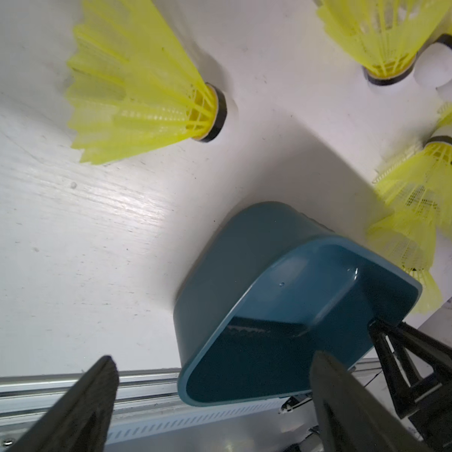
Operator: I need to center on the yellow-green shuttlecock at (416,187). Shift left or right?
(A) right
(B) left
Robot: (A) right
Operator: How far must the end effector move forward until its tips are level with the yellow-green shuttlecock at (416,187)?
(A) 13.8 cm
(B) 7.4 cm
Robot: (A) 13.8 cm
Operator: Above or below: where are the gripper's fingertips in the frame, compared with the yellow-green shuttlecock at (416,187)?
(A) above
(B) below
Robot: (B) below
